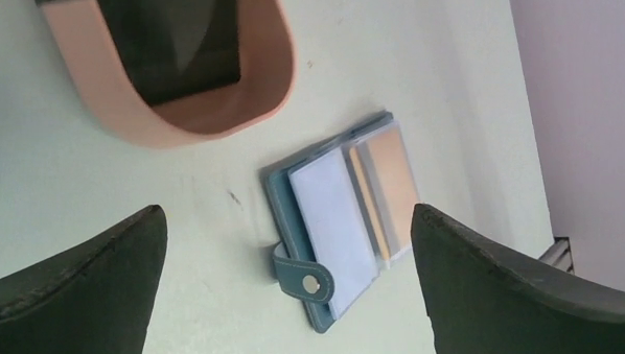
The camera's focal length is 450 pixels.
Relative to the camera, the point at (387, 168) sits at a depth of 33.3 cm.
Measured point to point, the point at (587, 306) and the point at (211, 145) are 19.5 cm apart.
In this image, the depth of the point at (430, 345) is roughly 38.5 cm.
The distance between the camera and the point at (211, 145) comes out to 23.5 cm.
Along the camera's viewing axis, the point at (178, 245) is 21.4 cm out.
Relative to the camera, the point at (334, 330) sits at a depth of 29.4 cm.
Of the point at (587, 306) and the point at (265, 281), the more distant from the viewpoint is the point at (265, 281).
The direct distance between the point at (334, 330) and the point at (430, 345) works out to 13.1 cm.
